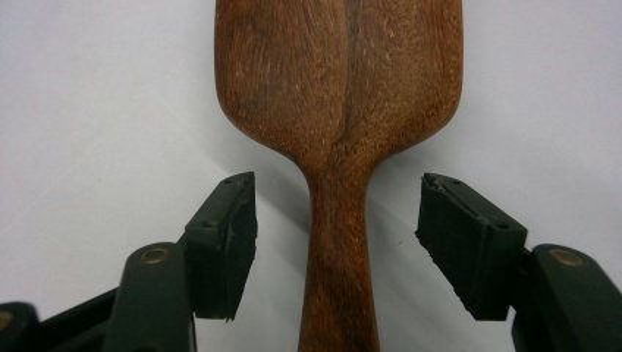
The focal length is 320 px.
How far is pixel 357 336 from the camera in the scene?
3.48 inches

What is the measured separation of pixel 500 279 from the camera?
2.70 inches

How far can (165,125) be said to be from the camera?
0.135 m

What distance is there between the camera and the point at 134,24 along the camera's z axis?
0.149m

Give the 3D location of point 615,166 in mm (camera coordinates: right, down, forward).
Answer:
(118, -4, 123)

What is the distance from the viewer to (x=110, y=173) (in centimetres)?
13.0

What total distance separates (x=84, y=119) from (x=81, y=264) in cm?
6.1

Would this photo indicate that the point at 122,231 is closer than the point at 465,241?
No

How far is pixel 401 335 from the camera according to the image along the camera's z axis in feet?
0.365

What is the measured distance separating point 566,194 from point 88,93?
20.2cm

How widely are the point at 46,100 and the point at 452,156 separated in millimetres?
176

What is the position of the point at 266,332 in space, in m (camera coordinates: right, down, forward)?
(-0.016, 0.056, 0.113)

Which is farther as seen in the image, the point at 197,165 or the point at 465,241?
the point at 197,165

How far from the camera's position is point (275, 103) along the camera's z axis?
0.316 feet

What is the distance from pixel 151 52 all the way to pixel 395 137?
118mm

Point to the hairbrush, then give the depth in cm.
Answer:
(339, 94), 9.4 cm

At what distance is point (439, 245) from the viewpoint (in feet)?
0.283

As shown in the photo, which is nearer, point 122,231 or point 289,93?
point 289,93
